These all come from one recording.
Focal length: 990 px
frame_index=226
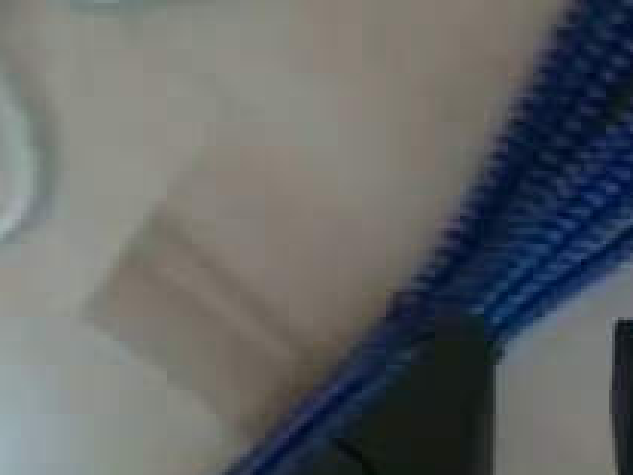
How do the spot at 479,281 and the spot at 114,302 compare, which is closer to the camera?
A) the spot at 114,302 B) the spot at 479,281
B)
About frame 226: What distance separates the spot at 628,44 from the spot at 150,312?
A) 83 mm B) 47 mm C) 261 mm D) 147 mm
A)
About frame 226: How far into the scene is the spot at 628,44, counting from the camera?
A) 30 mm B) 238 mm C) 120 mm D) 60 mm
C)
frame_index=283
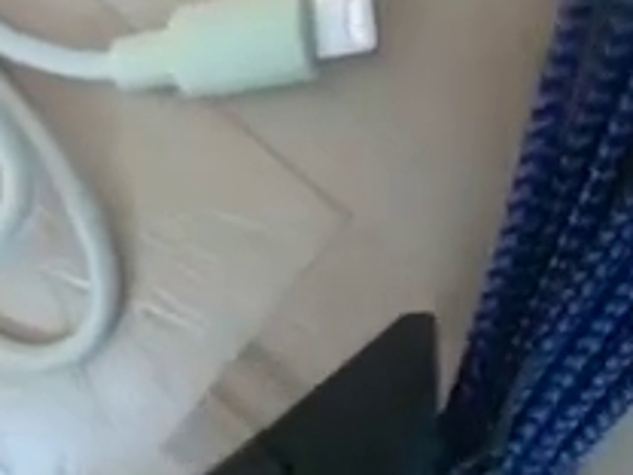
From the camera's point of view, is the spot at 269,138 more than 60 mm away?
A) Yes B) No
A)
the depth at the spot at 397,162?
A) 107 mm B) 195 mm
A)
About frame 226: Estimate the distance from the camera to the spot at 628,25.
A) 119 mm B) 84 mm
A)
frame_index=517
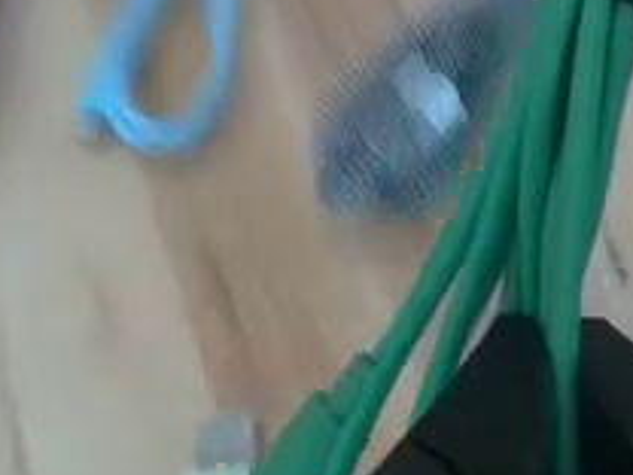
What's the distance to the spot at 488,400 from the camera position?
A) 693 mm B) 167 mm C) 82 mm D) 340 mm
C)
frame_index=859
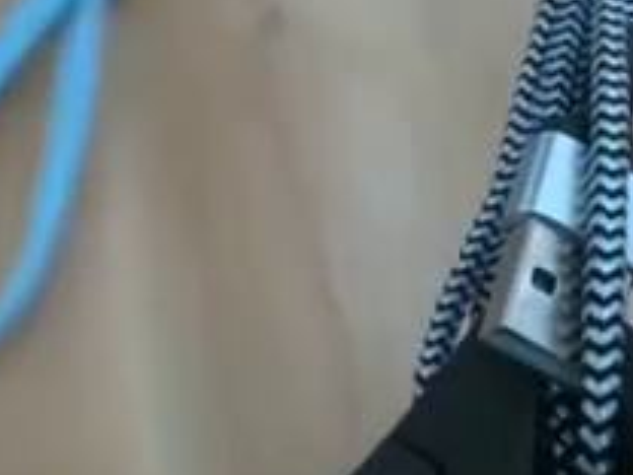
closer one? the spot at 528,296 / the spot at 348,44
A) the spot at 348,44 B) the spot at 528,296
B)
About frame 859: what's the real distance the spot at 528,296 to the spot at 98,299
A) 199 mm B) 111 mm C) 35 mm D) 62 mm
B)
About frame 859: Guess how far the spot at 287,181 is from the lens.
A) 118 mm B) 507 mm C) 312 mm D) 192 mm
D)
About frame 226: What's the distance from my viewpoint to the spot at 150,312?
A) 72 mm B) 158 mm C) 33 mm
B)
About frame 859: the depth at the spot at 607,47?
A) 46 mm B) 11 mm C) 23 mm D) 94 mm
D)
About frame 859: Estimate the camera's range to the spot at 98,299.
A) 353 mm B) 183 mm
B)
